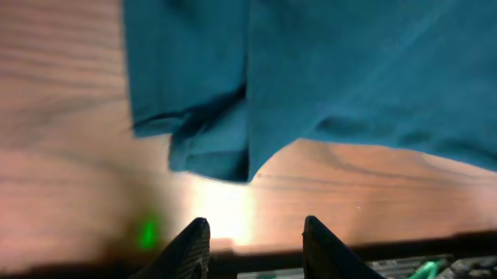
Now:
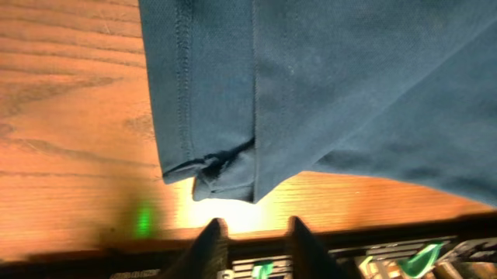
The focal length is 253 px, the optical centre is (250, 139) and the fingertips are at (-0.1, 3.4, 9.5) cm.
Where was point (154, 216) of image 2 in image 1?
[158, 227]
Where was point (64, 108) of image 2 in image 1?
[83, 120]
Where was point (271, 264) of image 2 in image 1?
[275, 278]
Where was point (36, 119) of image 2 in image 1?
[58, 130]
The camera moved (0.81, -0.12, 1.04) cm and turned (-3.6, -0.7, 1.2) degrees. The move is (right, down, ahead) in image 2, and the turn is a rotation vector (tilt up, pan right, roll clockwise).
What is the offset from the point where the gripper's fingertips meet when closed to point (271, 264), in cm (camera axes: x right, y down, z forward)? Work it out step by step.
In image 1: (275, 278)
Lens distortion: small
With the camera's turn undone = (275, 278) rotated by (3.6, 0.7, -1.2) degrees = (280, 258)
Parallax in x = 280 - 271 = 9 px, too small to triangulate
Estimated depth ~ 28.6 cm
Right of the camera = (x - centre x) * depth / focal length = (271 - 250) * 28.6 / 253 = 2.4 cm
Down from the camera = (y - centre y) * depth / focal length = (264 - 139) * 28.6 / 253 = 14.1 cm
From the fingertips = (right, down, depth) - fingertips = (2.4, 14.1, 28.6) - (-0.1, 3.4, 9.5) = (2.5, 10.7, 19.1) cm
Between the fingers? no
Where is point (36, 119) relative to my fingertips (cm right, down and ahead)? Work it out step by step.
In image 1: (58, 130)
Lens distortion: small
With the camera's turn undone = (58, 130) rotated by (3.6, 0.7, -1.2) degrees = (62, 118)
Parallax in x = 62 - 36 = 26 px
Pixels from centre = 62 - 250 = -188 px
Depth = (focal length * move right - pixels from centre * move ahead) / parallax = (253 * 0.81 - (-188) * 1.04) / 26 = (204.93 - (-195.52)) / 26 = 400.45 / 26 = 15.4 cm
Right of the camera ~ -13.2 cm
Down from the camera ~ -1.3 cm
From the fingertips = (right, down, depth) - fingertips = (-13.2, -1.3, 15.4) - (-0.1, 3.4, 9.5) = (-13.1, -4.7, 5.9) cm
Between the fingers? no
